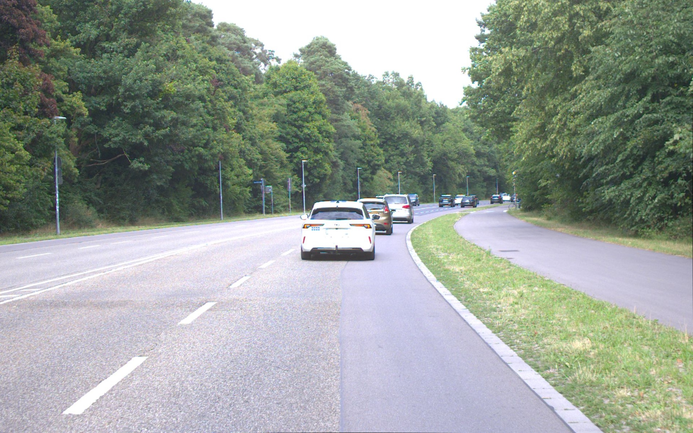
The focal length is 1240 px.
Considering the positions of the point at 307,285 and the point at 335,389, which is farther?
the point at 307,285

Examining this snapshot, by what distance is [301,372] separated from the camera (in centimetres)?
1051

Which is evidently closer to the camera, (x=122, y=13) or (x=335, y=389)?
(x=335, y=389)

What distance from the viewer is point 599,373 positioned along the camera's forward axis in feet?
34.0

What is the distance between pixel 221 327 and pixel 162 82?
5493 cm

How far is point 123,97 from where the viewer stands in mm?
67729

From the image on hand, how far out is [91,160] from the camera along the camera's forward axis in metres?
70.9

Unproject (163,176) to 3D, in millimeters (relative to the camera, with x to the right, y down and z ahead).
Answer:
(-10571, -2046, 72276)

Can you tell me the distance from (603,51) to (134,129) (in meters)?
33.4

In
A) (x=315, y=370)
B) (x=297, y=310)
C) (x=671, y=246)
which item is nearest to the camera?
(x=315, y=370)

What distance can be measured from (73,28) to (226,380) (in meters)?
61.2

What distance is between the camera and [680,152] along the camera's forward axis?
3743cm

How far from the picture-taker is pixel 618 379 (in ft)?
33.2

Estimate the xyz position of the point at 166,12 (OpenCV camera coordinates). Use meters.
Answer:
(-9.99, -11.16, 69.43)

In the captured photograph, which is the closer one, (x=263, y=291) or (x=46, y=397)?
(x=46, y=397)

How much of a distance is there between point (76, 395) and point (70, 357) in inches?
92.1

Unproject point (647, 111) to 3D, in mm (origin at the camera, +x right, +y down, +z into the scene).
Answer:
(9156, -3025, 37361)

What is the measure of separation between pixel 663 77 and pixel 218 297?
22792mm

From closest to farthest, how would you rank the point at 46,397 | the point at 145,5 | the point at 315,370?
the point at 46,397
the point at 315,370
the point at 145,5

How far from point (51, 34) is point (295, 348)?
4838 centimetres

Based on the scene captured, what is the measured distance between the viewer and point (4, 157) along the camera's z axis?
49.5 m

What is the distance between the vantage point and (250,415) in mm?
8441

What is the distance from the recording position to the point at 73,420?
8302 mm
